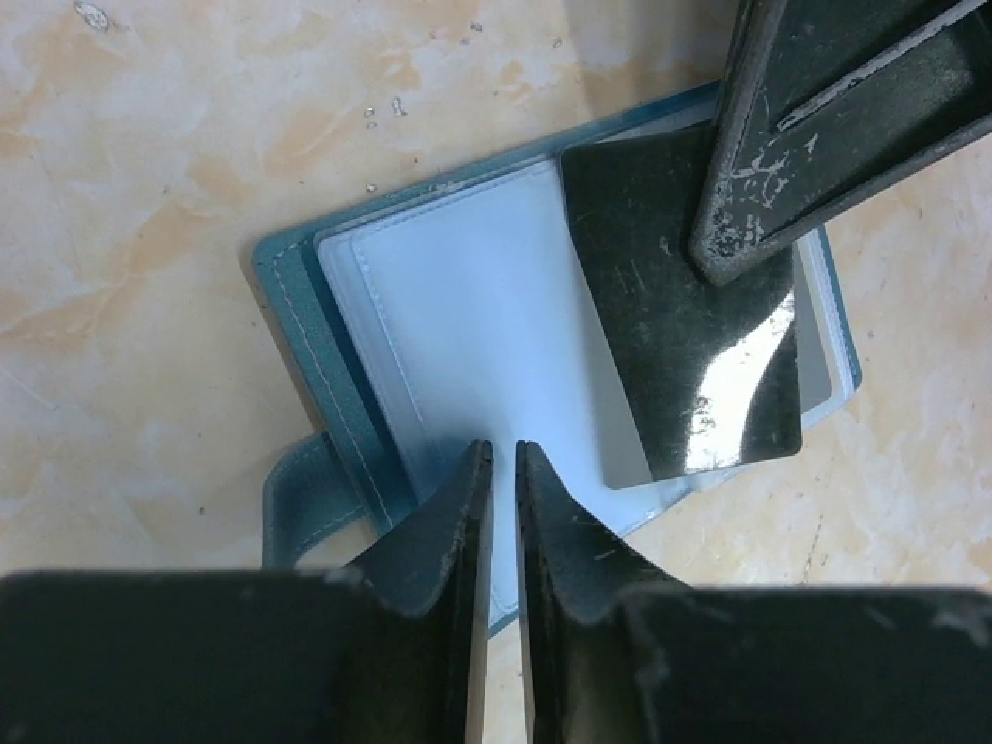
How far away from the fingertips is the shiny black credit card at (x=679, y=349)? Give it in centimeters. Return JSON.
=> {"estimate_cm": 5.4}
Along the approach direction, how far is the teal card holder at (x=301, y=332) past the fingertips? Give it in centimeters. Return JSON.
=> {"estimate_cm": 1.1}
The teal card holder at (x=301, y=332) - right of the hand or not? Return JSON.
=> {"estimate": false}
